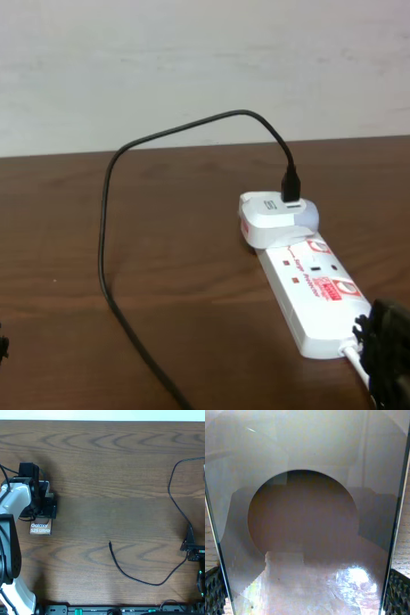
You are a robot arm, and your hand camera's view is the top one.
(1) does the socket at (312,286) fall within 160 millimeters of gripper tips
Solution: no
